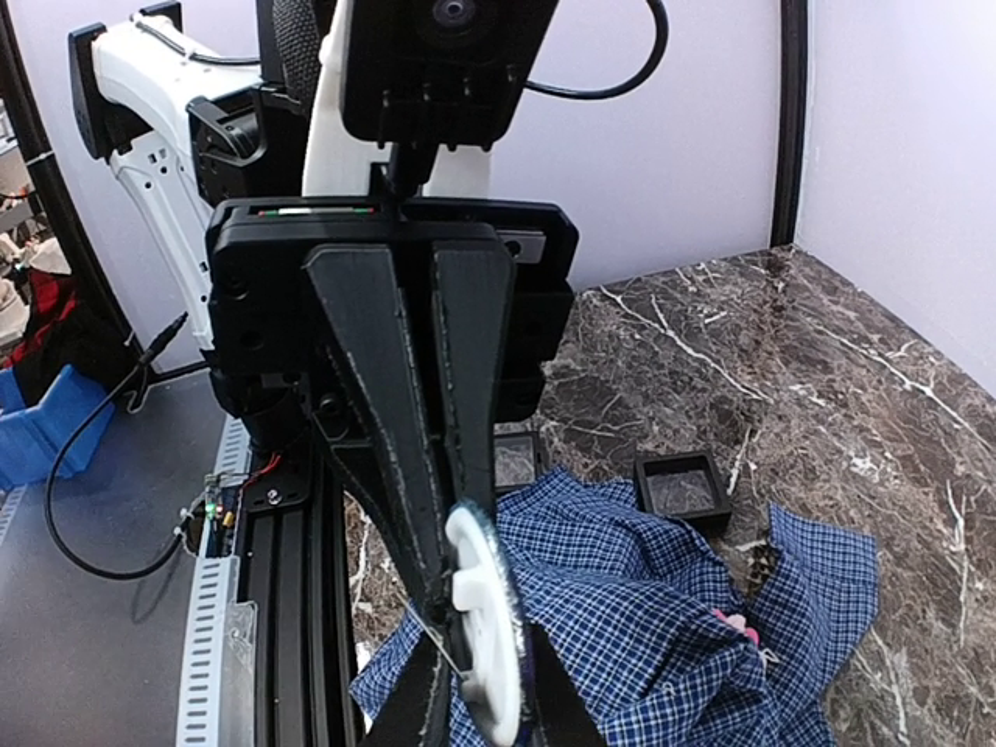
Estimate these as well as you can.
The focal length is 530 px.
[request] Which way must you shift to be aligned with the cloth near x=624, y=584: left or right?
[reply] Right
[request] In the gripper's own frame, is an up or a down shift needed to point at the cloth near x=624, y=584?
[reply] Down
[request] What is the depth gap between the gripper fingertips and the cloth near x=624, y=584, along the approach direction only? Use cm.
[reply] 11.4 cm
